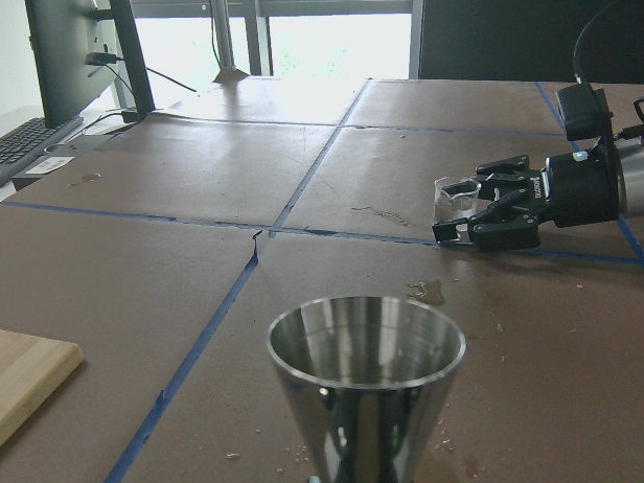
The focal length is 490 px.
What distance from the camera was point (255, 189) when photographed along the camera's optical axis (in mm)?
681

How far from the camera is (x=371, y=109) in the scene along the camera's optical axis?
1003 millimetres

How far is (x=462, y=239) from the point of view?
52.6 cm

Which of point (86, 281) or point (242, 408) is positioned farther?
point (86, 281)

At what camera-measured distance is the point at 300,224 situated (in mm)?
590

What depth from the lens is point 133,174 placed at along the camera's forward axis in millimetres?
743

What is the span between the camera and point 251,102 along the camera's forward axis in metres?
1.071

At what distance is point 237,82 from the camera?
125.2 centimetres

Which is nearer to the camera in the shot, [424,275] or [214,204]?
[424,275]

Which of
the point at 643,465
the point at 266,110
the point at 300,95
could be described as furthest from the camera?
the point at 300,95

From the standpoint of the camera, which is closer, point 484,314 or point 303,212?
point 484,314

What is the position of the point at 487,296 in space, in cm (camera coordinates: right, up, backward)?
(15.6, -5.2, -45.6)

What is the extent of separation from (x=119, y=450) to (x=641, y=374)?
383mm

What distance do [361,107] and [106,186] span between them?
54.3 centimetres

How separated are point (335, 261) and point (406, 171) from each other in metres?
0.261

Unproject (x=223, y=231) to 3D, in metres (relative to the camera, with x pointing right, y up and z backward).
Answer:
(-0.118, 0.012, -0.581)

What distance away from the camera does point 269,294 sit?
471mm

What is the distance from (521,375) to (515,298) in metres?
0.099

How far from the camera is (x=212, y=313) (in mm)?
449

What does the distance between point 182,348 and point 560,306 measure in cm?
33.6

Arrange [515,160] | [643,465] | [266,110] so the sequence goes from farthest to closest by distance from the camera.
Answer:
[266,110], [515,160], [643,465]

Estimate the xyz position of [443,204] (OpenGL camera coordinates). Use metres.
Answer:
(0.135, 0.041, -0.540)

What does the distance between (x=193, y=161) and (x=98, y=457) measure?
0.539 metres
